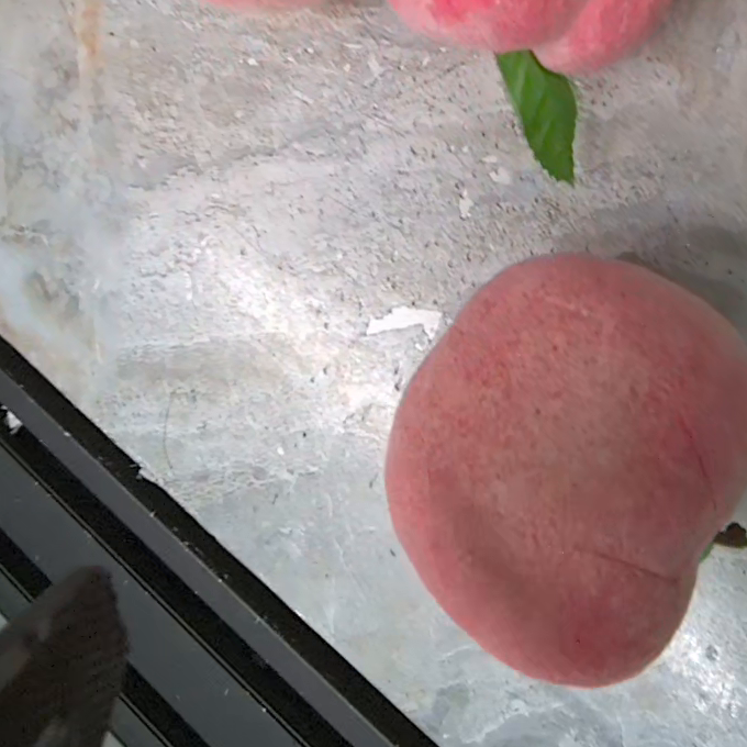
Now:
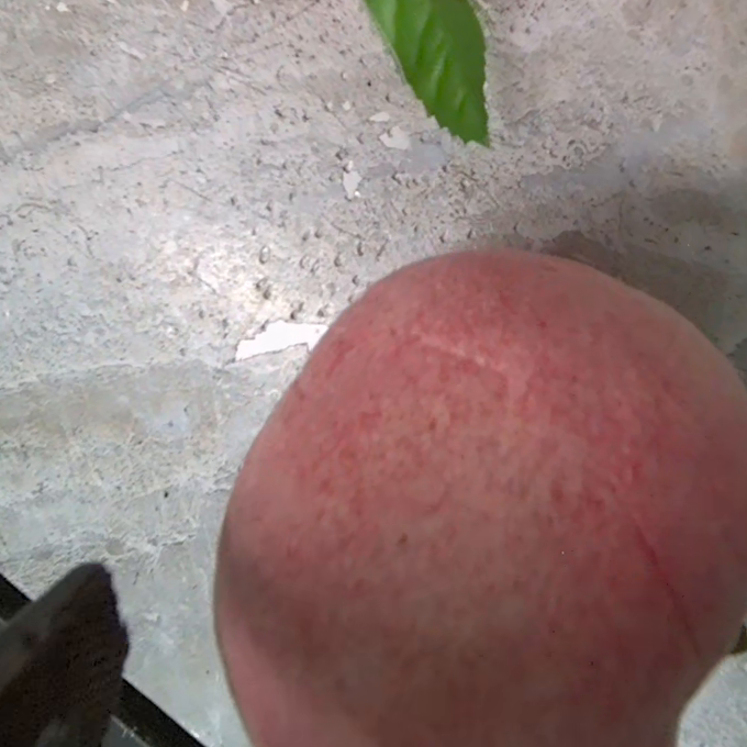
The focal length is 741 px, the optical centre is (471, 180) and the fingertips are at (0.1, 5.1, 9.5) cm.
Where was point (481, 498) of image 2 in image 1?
[586, 391]
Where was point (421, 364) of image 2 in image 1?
[546, 313]
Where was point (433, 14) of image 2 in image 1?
[546, 90]
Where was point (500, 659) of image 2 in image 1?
[595, 484]
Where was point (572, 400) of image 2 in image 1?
[643, 338]
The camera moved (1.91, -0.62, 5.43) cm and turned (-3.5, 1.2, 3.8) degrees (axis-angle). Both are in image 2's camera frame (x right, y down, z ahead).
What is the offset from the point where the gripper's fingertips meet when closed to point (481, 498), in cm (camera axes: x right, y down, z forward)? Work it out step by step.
Same point in image 1: (586, 391)
Lens distortion: small
Without the rotation = (586, 391) rotated by (3.5, -1.2, -3.8) degrees = (581, 335)
Shift in y = 335 - 498 = -163 px
Pixels from centre = 335 - 180 = 155 px
Depth = (focal length · move down - pixels from centre · move ahead) / shift = (741 · (-0.62) - 155 · 5.43) / (-163) = (-459.42 - 841.65) / (-163) = -1301.07 / (-163) = 8.0 cm
Right of the camera ≈ 0.1 cm
Down from the camera ≈ 3.2 cm
Offset = (right, down, depth) - fingertips = (0.1, 3.2, 8.0) - (0.1, 5.1, 9.5) = (0.0, -1.9, -1.5) cm
Would the fingertips close on that exact spot? no
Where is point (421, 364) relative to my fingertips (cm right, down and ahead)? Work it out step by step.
Same point in image 1: (546, 313)
Lens distortion: small
Without the rotation = (546, 313) rotated by (3.5, -1.2, -3.8) degrees = (537, 262)
Shift in x = 537 - 421 = 116 px
Pixels from centre = 537 - 471 = 66 px
Depth = (focal length · move right - pixels from centre · move ahead) / shift = (741 · 1.91 - 66 · 5.43) / 116 = (1415.31 - 358.38) / 116 = 1056.93 / 116 = 9.1 cm
Right of the camera ≈ -0.6 cm
Down from the camera ≈ 2.1 cm
Offset = (right, down, depth) - fingertips = (-0.6, 2.1, 9.1) - (0.1, 5.1, 9.5) = (-0.7, -3.0, -0.4) cm
Would the fingertips close on that exact spot? no
